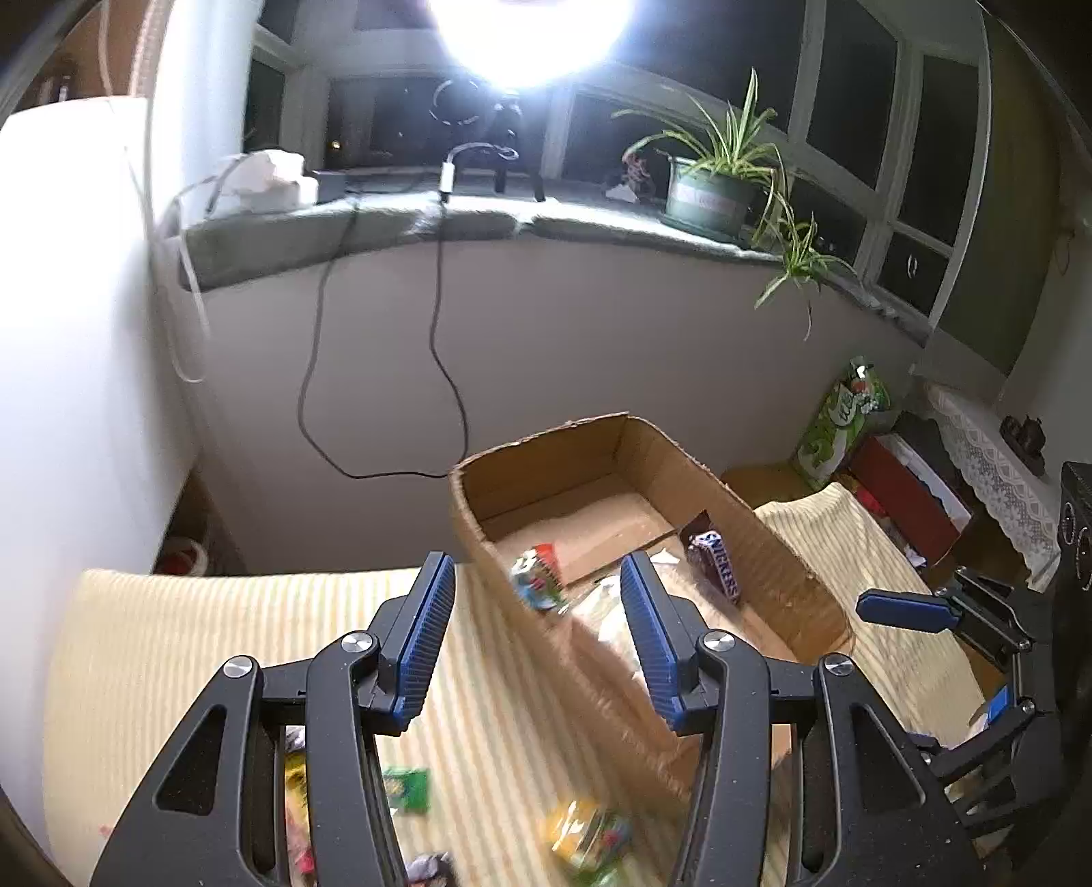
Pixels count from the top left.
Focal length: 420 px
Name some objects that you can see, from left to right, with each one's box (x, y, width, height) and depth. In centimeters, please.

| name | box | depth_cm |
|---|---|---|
| green candy wrapper | [383, 768, 46, 45] | 15.8 |
| cardboard box | [450, 413, 402, 396] | 35.1 |
| colorful snack packet | [510, 543, 54, 68] | 25.3 |
| clear plastic bag | [566, 574, 75, 102] | 23.2 |
| potted spider plant | [612, 68, 172, 173] | 48.6 |
| potted spider plant | [755, 192, 105, 149] | 39.4 |
| green plastic bag | [793, 356, 98, 135] | 72.2 |

